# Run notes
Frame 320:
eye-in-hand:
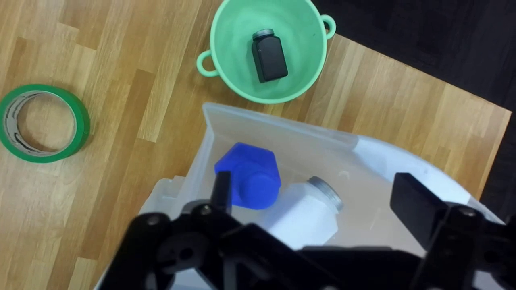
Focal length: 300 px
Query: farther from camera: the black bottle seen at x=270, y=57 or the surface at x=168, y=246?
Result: the black bottle seen at x=270, y=57
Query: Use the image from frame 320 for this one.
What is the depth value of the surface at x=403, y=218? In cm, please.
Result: 15 centimetres
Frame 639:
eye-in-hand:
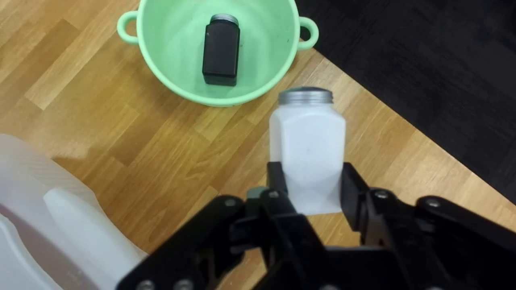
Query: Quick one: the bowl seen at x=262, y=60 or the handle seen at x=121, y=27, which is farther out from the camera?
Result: the bowl
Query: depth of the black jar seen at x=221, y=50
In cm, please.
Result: 30 centimetres
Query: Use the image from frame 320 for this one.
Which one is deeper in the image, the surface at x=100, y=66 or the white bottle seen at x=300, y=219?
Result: the surface at x=100, y=66
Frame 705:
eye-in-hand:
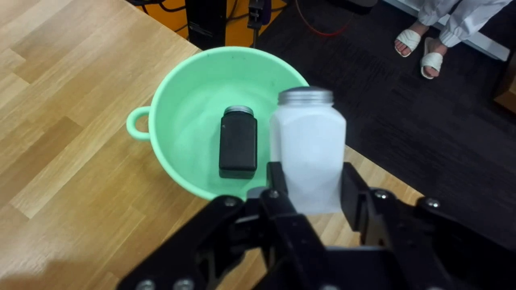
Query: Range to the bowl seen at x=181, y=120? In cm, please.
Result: 31 centimetres
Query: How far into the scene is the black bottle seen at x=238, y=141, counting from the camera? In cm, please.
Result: 28 centimetres
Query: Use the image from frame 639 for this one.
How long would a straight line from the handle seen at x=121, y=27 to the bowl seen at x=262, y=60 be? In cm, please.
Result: 15 centimetres
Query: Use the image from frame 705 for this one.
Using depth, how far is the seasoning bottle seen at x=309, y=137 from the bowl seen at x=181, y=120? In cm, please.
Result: 19 centimetres
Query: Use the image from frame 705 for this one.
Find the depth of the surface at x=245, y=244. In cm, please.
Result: 12 centimetres
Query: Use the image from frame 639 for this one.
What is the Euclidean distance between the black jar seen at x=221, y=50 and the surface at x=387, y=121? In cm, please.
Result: 21 centimetres
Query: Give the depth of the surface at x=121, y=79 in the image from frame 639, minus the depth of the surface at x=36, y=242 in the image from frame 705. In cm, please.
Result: 6 centimetres
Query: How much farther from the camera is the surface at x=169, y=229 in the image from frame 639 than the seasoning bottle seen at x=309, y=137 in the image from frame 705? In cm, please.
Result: 16 centimetres
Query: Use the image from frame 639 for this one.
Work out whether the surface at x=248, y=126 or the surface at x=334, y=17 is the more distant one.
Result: the surface at x=334, y=17
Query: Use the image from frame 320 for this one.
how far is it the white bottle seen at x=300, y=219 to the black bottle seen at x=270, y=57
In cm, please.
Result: 27 centimetres
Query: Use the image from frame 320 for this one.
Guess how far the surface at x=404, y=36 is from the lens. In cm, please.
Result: 135 centimetres
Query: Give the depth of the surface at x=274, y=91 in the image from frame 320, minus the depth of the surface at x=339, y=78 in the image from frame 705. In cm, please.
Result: -88 centimetres
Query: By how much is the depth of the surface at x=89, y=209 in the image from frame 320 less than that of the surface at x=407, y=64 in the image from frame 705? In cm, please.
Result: 98 centimetres
